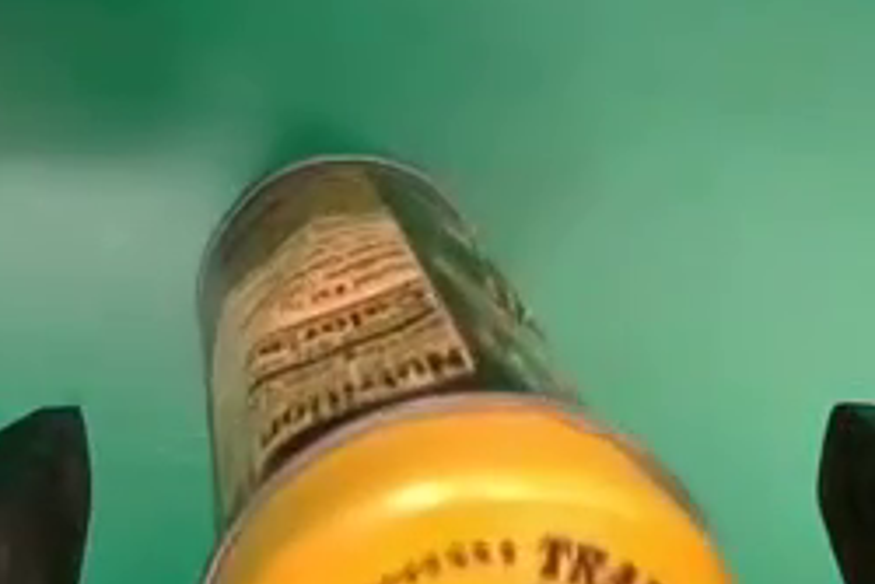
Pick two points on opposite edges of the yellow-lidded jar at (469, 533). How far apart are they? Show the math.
Actual size ~ 4.1 cm
Endpoints: (218, 533), (708, 533)
Apparent size = 708 - 218 = 490 px
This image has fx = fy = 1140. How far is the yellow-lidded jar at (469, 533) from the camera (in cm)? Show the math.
Distance = focal length * actual size / apparent size = 1140 * 4.1 / 490 = 9.5 cm
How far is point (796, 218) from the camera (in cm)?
20.7
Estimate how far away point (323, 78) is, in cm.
18.6
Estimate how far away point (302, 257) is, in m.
0.150
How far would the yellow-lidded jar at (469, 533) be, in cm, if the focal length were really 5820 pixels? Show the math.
Distance = focal length * actual size / apparent size = 5820 * 4.1 / 490 = 48.7 cm
